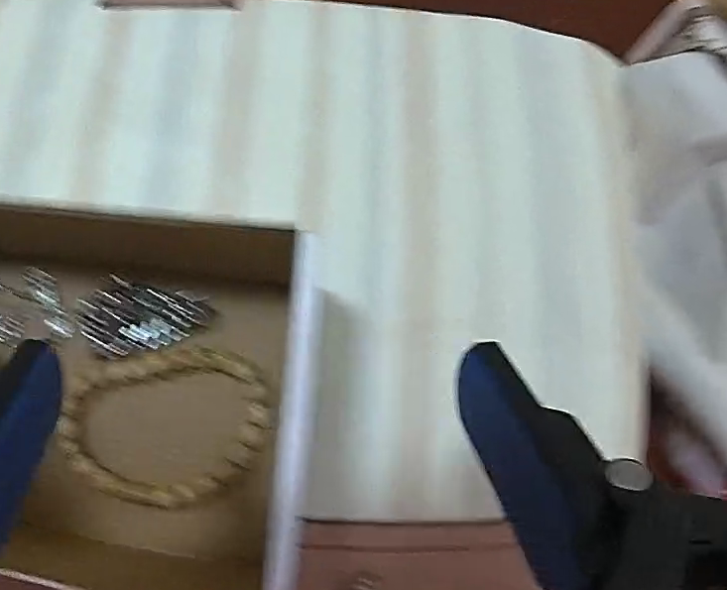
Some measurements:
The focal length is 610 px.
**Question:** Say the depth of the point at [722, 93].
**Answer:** 557mm or so.

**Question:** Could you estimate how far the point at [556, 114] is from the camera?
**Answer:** 278mm, roughly.

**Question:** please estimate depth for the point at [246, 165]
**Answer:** I'd say 257mm.

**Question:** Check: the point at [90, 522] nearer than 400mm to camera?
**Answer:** yes

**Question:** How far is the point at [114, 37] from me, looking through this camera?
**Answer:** 264mm or so.

